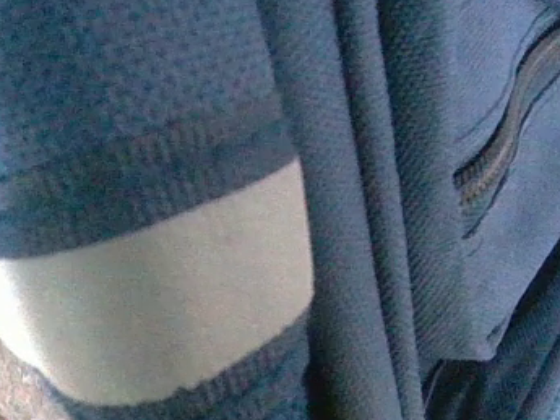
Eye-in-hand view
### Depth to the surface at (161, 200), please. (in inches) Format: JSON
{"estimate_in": 2.0}

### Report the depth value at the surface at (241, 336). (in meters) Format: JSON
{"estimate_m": 0.056}

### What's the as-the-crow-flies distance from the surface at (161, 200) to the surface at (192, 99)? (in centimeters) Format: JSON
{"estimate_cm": 0.8}

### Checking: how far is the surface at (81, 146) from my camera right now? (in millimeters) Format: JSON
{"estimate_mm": 47}

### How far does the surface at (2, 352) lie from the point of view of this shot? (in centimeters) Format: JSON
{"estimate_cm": 15.7}

